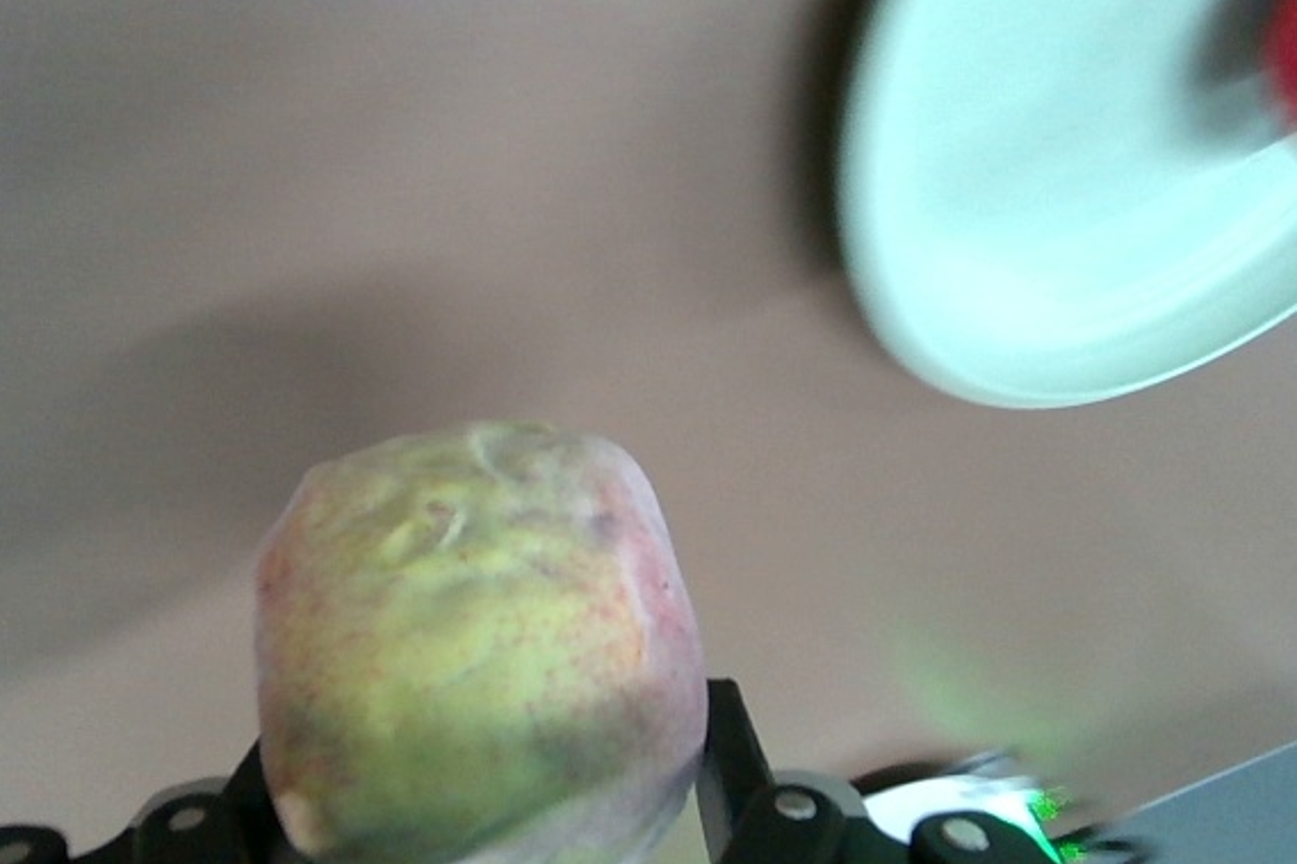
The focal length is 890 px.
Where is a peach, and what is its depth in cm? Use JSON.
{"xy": [479, 637], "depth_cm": 11.8}
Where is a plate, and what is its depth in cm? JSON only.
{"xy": [1065, 181], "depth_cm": 26.8}
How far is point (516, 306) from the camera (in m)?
0.253
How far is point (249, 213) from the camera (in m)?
0.218
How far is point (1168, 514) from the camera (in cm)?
40.9
